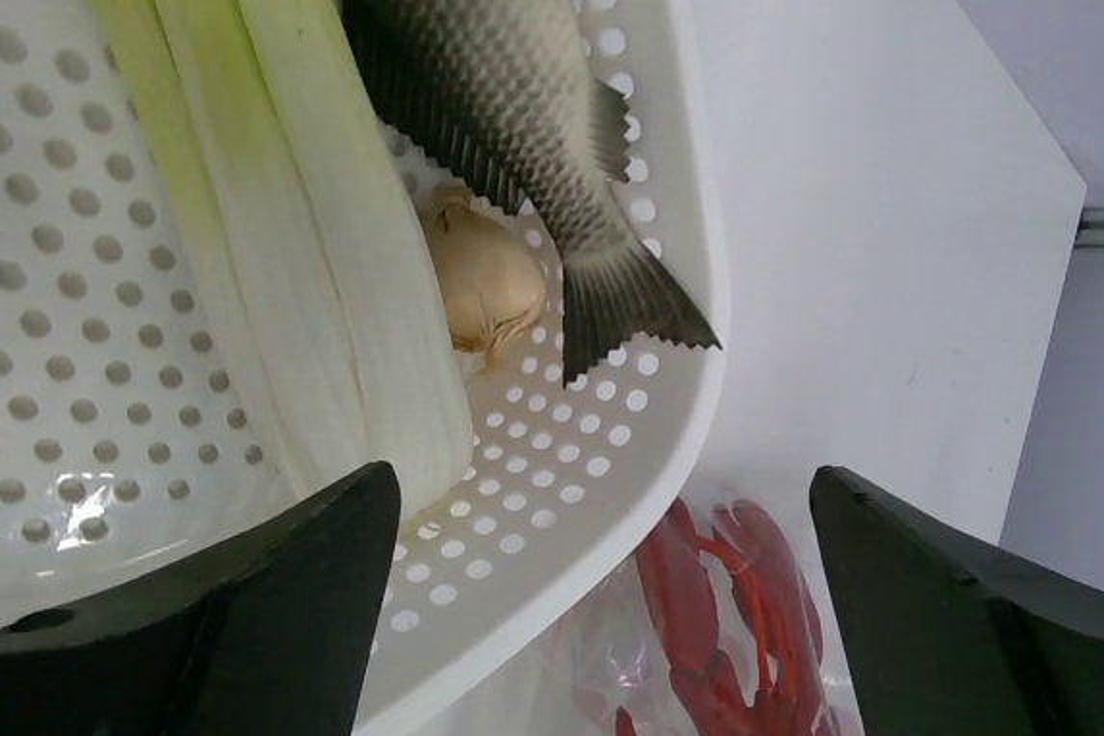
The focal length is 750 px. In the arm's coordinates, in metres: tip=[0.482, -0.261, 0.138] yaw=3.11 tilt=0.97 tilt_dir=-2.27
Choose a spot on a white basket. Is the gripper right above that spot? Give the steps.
White basket: pixel (135, 467)
Going straight down, the gripper lands at: (442, 434)
Error right in the picture ≈ -0.062 m
Error up in the picture ≈ -0.010 m
Picture right, in the arm's axes = (cos(yaw), sin(yaw)) = (cos(3.11), sin(3.11)) = (-1.000, 0.032)
Picture up, in the arm's axes = (-sin(yaw), cos(yaw)) = (-0.032, -1.000)
Move = error right × picture right + error up × picture up = -0.062 × (-1.000, 0.032) + (-0.010) × (-0.032, -1.000) = (0.062, 0.008) m
New position = tip + move = (0.482, -0.261) + (0.062, 0.008) = (0.544, -0.253) m
Distance to move = √(0.062² + 0.008²) = 0.063 m
Lined up (within 0.02 m)? 0.063 ≥ 0.02, so no
